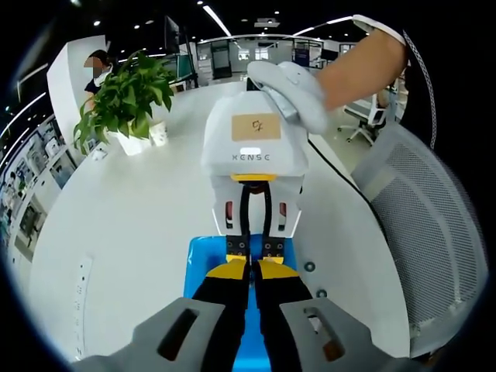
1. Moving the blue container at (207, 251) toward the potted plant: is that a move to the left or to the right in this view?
left
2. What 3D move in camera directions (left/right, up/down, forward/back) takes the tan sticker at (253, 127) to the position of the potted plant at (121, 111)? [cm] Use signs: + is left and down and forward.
[37.6, -18.6, 24.1]
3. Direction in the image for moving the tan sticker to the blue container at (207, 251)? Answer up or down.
down
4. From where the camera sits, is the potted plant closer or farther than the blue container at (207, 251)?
farther
